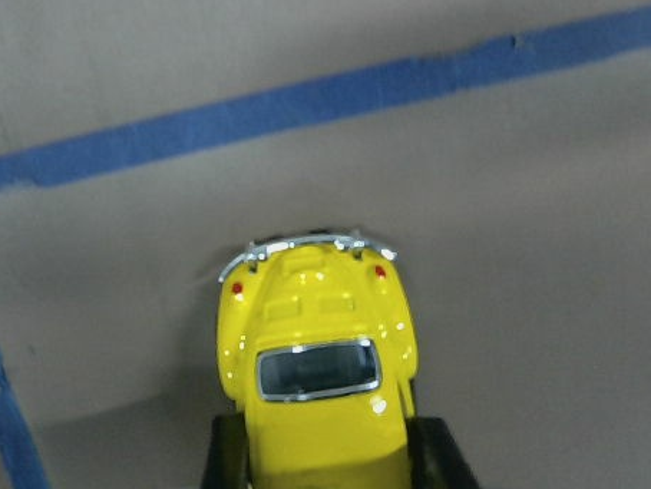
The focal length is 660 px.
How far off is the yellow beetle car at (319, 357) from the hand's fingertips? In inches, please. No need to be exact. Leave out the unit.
1
